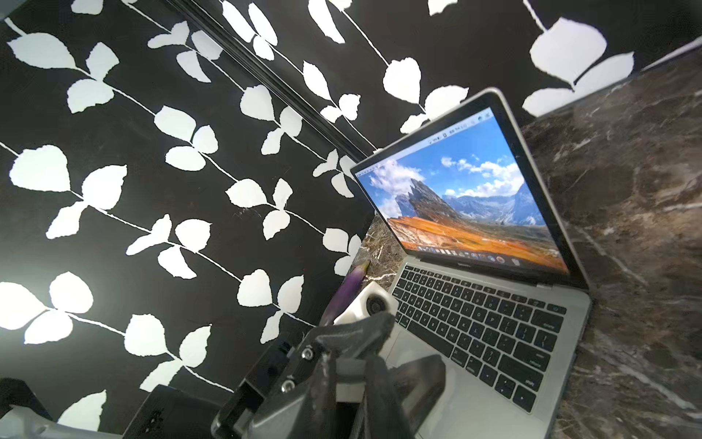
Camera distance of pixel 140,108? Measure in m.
0.600
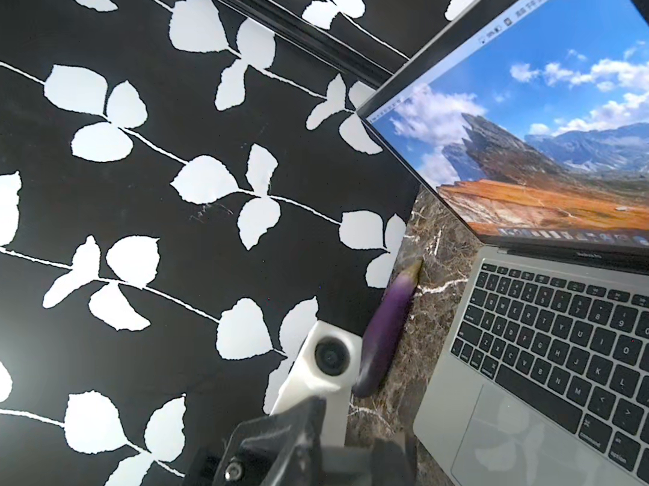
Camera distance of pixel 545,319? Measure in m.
0.337
